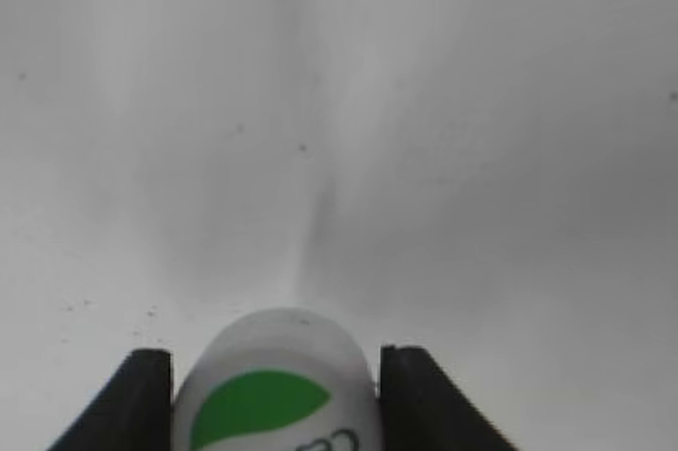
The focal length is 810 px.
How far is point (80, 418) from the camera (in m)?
0.10
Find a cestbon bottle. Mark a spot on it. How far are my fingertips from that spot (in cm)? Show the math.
Where the fingertips would meet: at (278, 410), depth ≈ 12.1 cm
Cestbon bottle: at (276, 428), depth ≈ 10.4 cm
Forward = object depth - fingertip depth = 10.4 - 12.1 = -1.7 cm
Right of the fingertips ≈ 0.0 cm
Down from the fingertips ≈ -0.1 cm
Distance = √(forward² + right² + down²) = √((-1.7)² + 0.0² + (-0.1)²) = 1.7 cm
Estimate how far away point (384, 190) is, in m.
0.12
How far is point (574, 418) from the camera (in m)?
0.13
